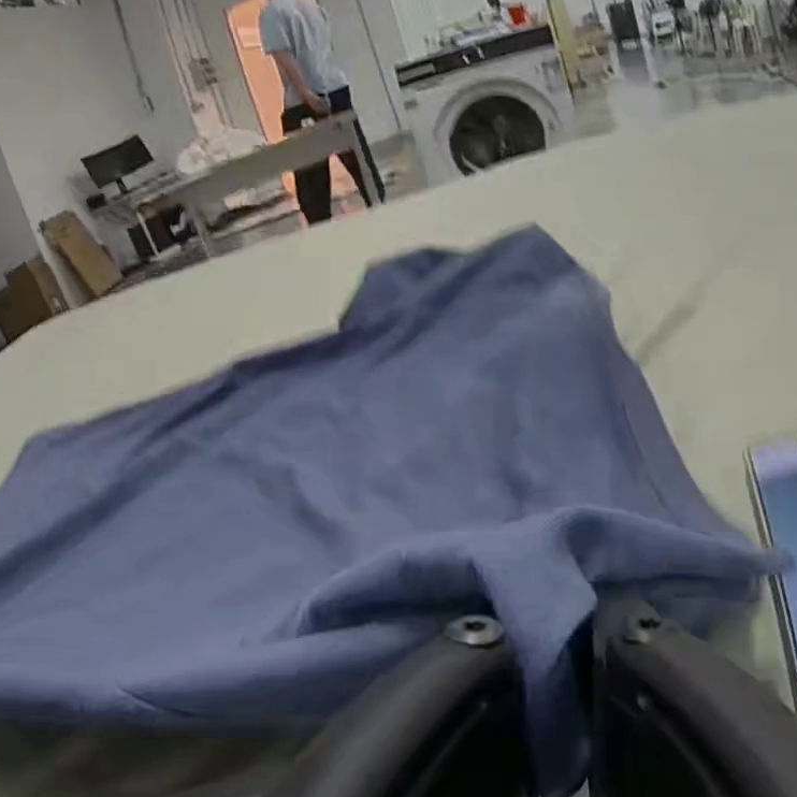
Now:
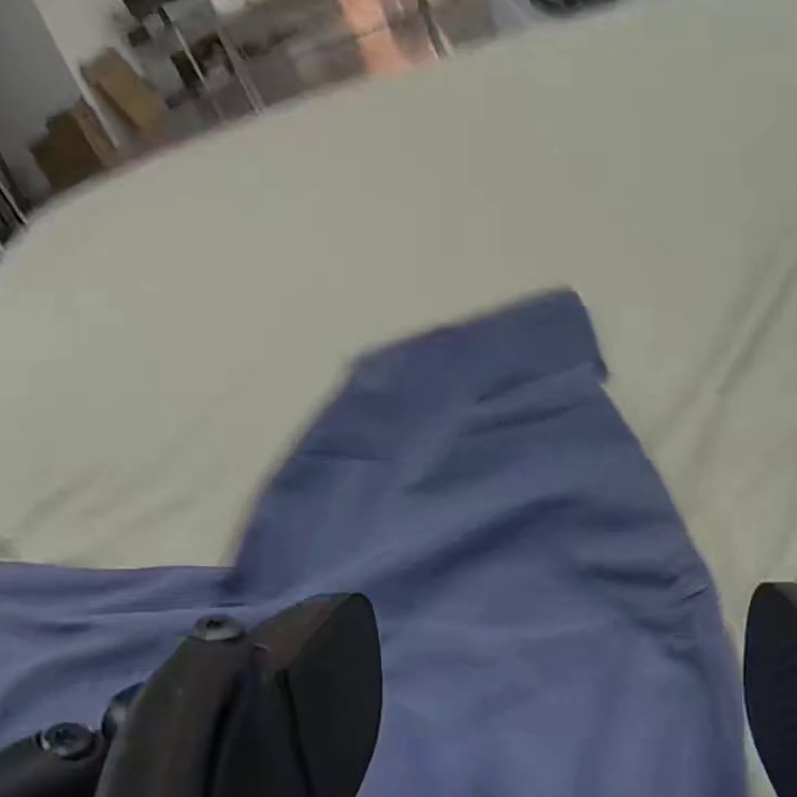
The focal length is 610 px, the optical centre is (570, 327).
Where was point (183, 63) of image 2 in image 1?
[138, 236]
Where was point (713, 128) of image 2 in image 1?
[586, 211]
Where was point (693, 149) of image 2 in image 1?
[570, 223]
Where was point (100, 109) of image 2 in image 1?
[57, 268]
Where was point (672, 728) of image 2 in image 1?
[537, 432]
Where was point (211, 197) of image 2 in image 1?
[203, 296]
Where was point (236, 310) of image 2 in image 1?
[241, 344]
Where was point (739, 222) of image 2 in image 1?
[595, 251]
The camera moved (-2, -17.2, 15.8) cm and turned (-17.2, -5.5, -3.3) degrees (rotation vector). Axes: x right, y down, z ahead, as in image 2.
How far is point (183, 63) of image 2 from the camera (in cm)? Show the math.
Match in image 1: (138, 236)
Lens distortion: too large to triangulate
Depth by eye ≈ 491.8 cm
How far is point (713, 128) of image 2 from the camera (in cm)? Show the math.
Match in image 1: (586, 211)
Lens distortion: too large to triangulate
Depth by eye ≈ 47.4 cm
